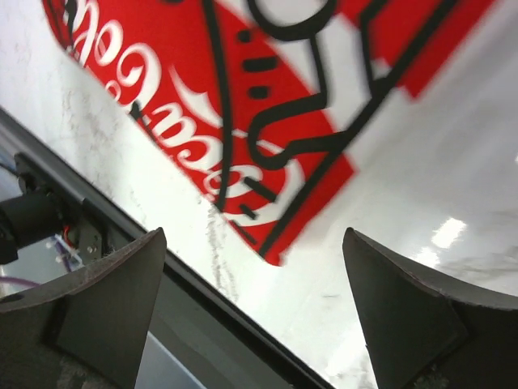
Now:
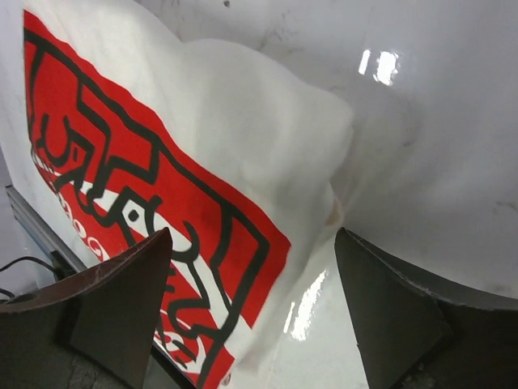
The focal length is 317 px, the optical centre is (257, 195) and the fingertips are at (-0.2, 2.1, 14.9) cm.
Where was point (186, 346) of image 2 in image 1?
[264, 183]
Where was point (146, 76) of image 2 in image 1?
out of view
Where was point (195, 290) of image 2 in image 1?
[306, 84]
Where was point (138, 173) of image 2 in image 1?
out of view
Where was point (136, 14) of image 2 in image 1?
out of view
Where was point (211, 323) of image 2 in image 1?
[324, 131]
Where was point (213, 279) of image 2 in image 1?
[350, 52]
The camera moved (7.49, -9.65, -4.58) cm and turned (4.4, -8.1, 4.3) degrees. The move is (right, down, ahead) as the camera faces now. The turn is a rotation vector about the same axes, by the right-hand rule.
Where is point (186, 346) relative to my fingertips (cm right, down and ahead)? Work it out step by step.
In image 1: (264, 183)
Lens distortion: small
Corrected for the turn = (264, 183) rotated by (-4.4, 8.1, -4.3) degrees = (309, 205)
Disparity in y = 205 - 346 = -141 px
Pixels from centre = 205 - 195 = 10 px
Depth = (focal length * move down - pixels from centre * move ahead) / disparity = (317 * (-9.65) - 10 * (-4.58)) / (-141) = (-3059.05 - (-45.8)) / (-141) = -3013.25 / (-141) = 21.4 cm
Right of the camera = (x - centre x) * depth / focal length = (186 - 257) * 21.4 / 317 = -4.8 cm
Down from the camera = (y - centre y) * depth / focal length = (346 - 195) * 21.4 / 317 = 10.2 cm
From the fingertips = (right, down, depth) - fingertips = (-4.8, 10.2, 21.4) - (-0.2, 2.1, 14.9) = (-4.6, 8.1, 6.5) cm
Between the fingers? no
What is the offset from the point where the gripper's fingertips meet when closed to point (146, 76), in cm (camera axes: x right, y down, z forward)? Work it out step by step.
In image 1: out of view, so can't triangulate
Depth ~ 15.0 cm
Right of the camera = (x - centre x) * depth / focal length = (146 - 257) * 15.0 / 317 = -5.3 cm
Down from the camera = (y - centre y) * depth / focal length = (76 - 195) * 15.0 / 317 = -5.6 cm
From the fingertips = (right, down, depth) - fingertips = (-5.3, -5.6, 15.0) - (-0.2, 2.1, 14.9) = (-5.1, -7.7, 0.1) cm
Between the fingers? no
